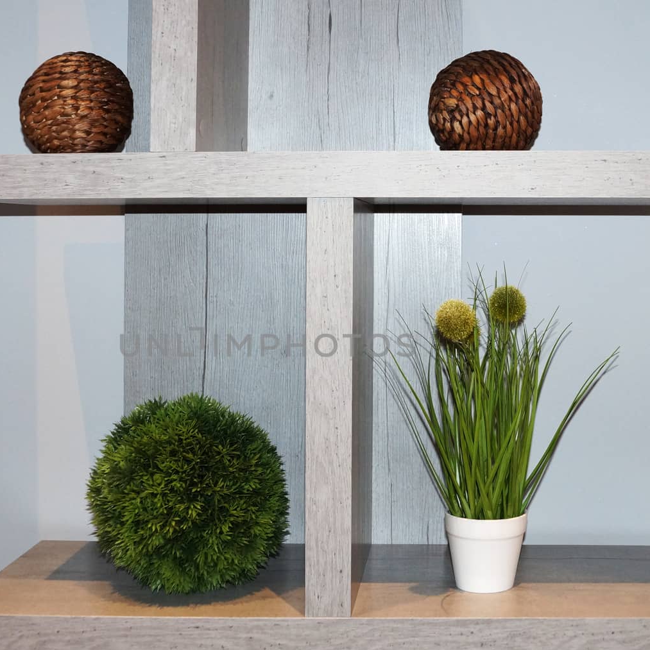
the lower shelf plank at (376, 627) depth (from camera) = 137.5 cm
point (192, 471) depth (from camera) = 140.5 cm
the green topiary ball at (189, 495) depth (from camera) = 139.7 cm
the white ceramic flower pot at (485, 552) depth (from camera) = 144.4 cm
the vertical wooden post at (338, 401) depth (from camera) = 136.5 cm
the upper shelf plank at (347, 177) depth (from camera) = 136.5 cm
